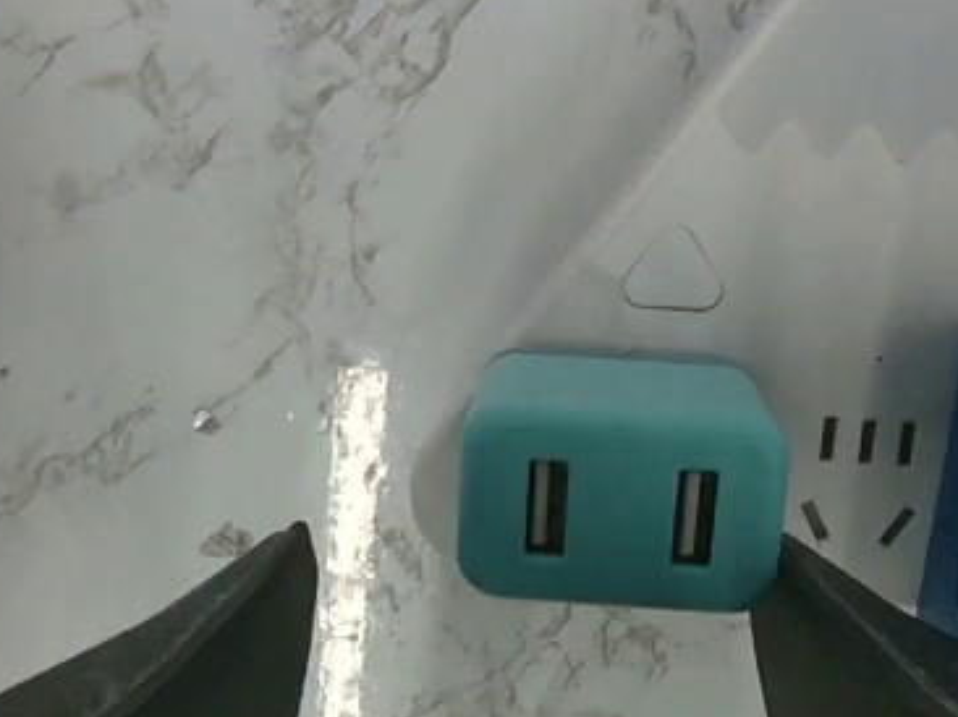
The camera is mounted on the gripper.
tool tip to the teal plug (mm): 22
